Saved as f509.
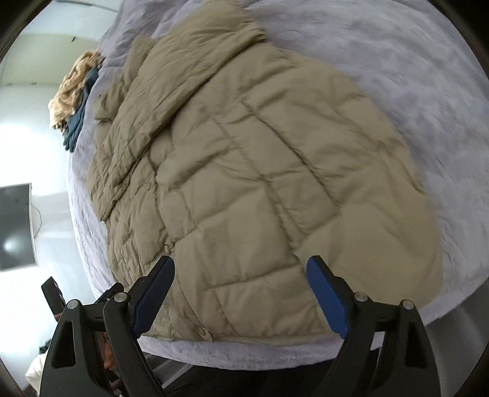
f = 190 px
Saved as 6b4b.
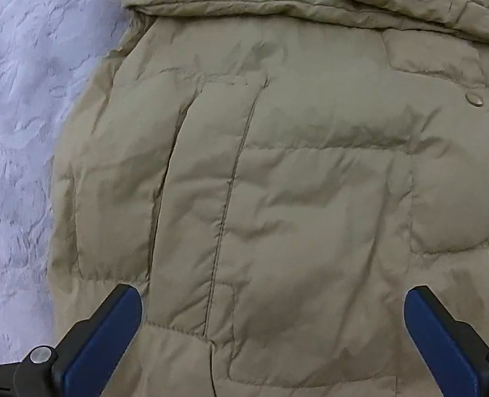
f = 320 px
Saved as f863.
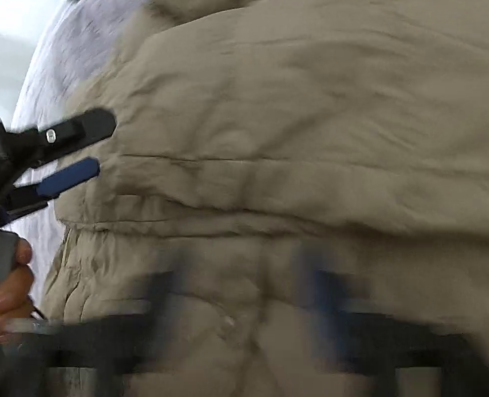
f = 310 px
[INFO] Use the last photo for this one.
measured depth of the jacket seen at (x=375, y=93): 14.1 centimetres
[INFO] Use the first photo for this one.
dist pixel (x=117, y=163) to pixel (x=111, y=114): 11.8 centimetres
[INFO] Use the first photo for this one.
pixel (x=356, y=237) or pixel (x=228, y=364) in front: pixel (x=356, y=237)
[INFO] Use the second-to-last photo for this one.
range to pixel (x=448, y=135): 16.6 centimetres
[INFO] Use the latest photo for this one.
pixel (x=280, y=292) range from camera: 17.2 centimetres
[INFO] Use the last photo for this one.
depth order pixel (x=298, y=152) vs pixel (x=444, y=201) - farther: pixel (x=298, y=152)
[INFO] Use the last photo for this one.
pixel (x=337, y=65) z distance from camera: 14.8 centimetres
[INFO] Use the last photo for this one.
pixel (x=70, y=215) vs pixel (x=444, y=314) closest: pixel (x=444, y=314)
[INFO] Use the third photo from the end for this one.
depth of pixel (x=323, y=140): 13.9 centimetres
